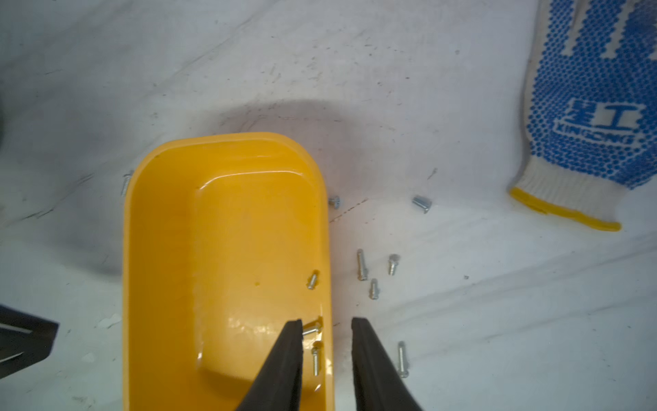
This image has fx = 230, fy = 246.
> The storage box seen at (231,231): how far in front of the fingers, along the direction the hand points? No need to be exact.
14 cm
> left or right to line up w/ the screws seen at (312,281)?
left
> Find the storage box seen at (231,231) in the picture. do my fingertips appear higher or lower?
lower
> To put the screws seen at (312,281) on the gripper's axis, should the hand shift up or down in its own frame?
down
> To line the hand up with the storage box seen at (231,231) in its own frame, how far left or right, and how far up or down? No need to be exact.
10 cm left, 5 cm down
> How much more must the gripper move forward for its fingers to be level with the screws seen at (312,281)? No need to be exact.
10 cm
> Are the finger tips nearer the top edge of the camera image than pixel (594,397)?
yes
